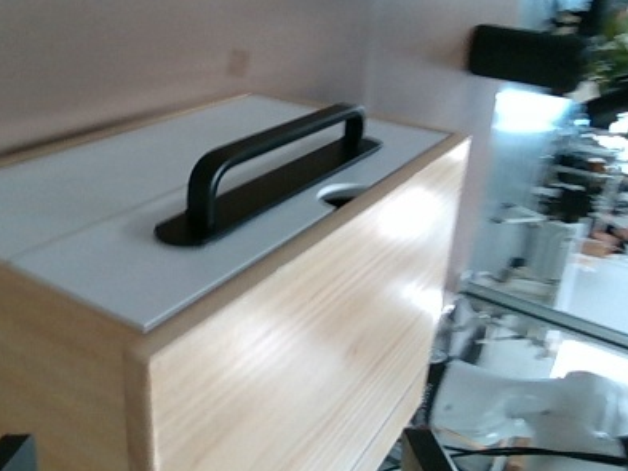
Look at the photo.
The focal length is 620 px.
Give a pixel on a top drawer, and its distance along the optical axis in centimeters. x=275, y=216, 31.3 cm
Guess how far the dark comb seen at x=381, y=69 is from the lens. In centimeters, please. not found
